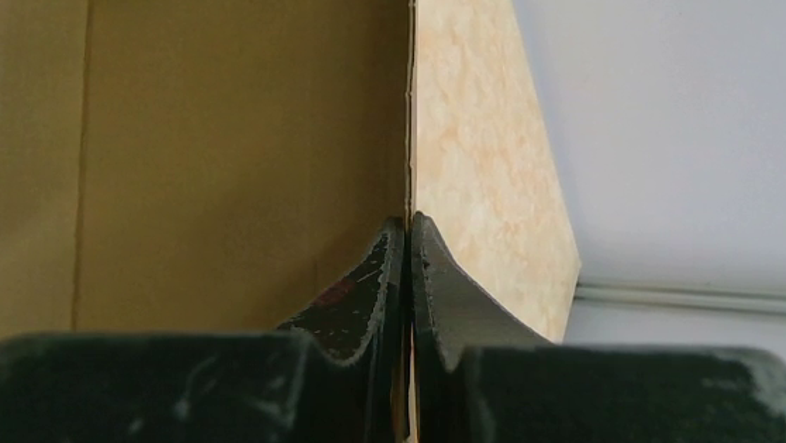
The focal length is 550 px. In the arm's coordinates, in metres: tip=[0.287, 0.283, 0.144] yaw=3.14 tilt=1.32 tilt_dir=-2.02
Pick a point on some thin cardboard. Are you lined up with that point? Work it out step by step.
Thin cardboard: pixel (192, 147)
Going straight down, the gripper lands at: (329, 228)
Gap right in the picture: about -0.014 m
Gap up in the picture: about 0.026 m
Picture right, in the arm's axes = (cos(yaw), sin(yaw)) = (cos(3.14), sin(3.14)) = (-1.000, 0.002)
Picture up, in the arm's axes = (-sin(yaw), cos(yaw)) = (-0.002, -1.000)
Move = gap right * picture right + gap up * picture up = -0.014 * (-1.000, 0.002) + 0.026 * (-0.002, -1.000) = (0.014, -0.026) m
Target = tip + move = (0.287, 0.283) + (0.014, -0.026) = (0.301, 0.257) m
Distance to move = sqrt(0.014^2 + (-0.026)^2) = 0.030 m
Lined up (within 0.02 m)? 0.030 >= 0.02, so no
